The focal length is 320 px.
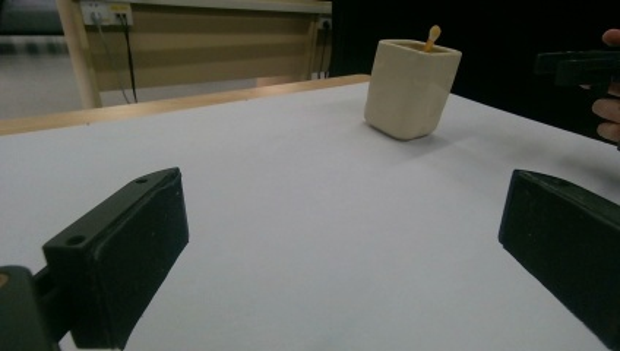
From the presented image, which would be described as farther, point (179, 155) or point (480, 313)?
point (179, 155)

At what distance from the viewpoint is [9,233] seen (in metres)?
0.21

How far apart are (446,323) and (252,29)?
67.32 inches

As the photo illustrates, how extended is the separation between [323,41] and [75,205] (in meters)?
1.83

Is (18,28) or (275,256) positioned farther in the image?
(18,28)

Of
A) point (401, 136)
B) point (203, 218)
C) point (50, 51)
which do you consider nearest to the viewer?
point (203, 218)

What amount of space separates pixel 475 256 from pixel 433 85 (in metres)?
0.21

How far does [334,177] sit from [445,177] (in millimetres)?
124

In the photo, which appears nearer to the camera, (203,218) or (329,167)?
(203,218)

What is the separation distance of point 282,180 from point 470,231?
17.0 cm

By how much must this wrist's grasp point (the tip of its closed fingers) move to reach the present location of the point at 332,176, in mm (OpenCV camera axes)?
(13, -1, 206)

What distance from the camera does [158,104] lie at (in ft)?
1.54

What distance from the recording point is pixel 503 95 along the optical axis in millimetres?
861

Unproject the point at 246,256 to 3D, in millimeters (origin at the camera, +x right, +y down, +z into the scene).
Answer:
(-44, 55, 217)

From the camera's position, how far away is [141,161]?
29.9cm

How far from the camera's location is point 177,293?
18.7 cm

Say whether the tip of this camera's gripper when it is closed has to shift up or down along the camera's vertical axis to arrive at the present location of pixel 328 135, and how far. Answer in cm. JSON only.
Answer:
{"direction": "up", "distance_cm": 5.3}

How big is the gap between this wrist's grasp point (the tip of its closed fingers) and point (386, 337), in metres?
0.12

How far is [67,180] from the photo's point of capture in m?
0.26

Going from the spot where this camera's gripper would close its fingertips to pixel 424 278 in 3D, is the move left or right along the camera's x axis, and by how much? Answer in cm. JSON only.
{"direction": "right", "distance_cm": 6.9}

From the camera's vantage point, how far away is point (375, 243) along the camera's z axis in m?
0.24

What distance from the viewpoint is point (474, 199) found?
0.31 meters

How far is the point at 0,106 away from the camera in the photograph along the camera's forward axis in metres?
1.88

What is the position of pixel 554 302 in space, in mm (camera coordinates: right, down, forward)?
(166, 86, 214)

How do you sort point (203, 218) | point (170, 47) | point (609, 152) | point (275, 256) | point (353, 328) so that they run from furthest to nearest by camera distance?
1. point (170, 47)
2. point (609, 152)
3. point (203, 218)
4. point (275, 256)
5. point (353, 328)

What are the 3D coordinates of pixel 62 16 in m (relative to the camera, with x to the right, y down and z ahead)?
(-1.088, -0.697, 1.382)

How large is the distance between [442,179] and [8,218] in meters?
0.37
